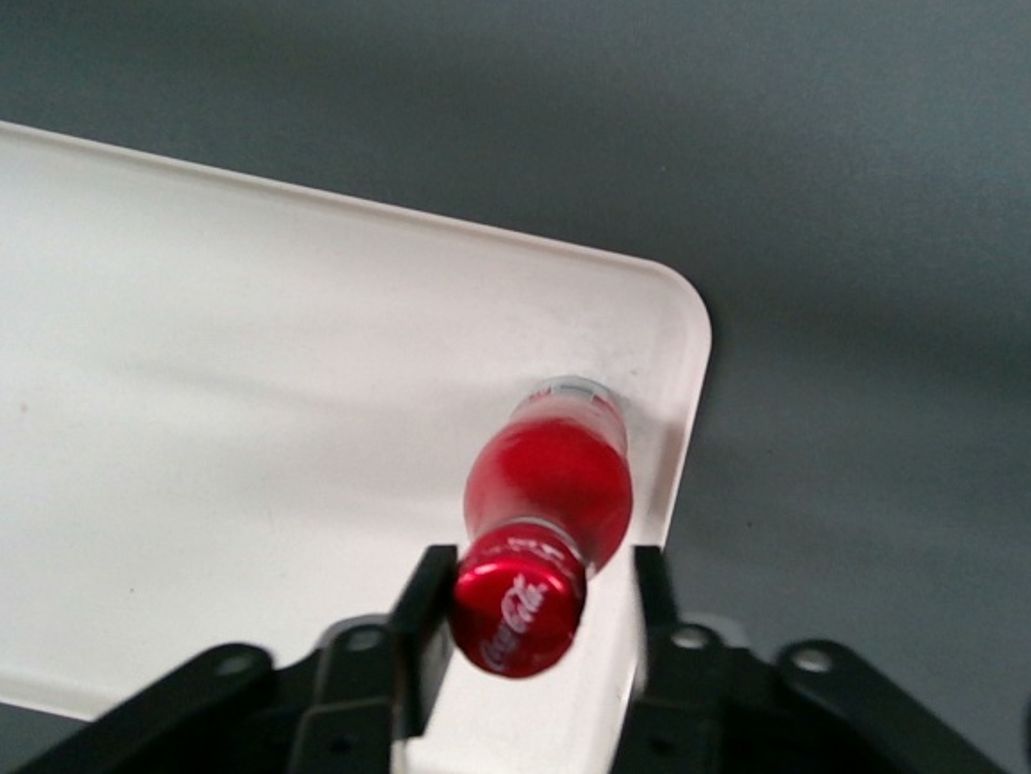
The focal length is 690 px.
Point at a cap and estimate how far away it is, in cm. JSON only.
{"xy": [521, 578], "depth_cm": 13.4}
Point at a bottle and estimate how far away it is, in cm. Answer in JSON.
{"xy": [548, 498], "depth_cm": 17.9}
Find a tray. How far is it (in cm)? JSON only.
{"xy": [259, 373], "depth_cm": 32.1}
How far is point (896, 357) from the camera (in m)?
0.32
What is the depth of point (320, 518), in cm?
32.5
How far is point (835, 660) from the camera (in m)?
0.10
